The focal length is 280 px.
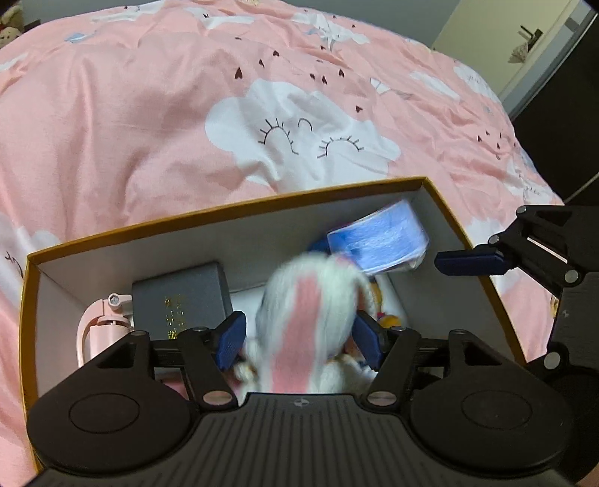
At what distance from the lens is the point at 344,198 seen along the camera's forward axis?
0.181 metres

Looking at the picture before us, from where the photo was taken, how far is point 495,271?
0.130 m

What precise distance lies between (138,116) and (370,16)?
2.125 metres

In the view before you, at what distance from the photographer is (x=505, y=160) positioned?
0.464 m

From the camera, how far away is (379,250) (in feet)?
0.617

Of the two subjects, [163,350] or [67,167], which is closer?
[163,350]

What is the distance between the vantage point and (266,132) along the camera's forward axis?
0.931ft

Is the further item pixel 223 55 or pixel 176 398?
pixel 223 55

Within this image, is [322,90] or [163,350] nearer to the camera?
[163,350]

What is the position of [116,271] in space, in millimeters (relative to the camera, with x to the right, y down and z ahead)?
(-127, 15, 161)

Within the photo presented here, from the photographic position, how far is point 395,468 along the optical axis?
0.122ft

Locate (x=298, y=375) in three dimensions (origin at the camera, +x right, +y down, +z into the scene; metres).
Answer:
(-0.001, 0.051, 0.105)

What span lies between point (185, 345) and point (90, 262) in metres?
0.114

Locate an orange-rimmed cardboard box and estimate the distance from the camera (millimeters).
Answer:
[225, 214], 157 millimeters

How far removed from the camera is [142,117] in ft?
0.736

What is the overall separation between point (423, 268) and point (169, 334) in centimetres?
20.4

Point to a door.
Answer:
(523, 41)

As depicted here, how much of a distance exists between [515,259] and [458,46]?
247.2 cm

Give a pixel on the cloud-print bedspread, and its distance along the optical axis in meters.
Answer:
(149, 112), 0.227 meters

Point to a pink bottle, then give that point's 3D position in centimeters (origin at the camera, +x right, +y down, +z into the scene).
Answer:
(105, 325), at (-13.9, 5.4, 15.7)

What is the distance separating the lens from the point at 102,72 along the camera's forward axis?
20.3cm
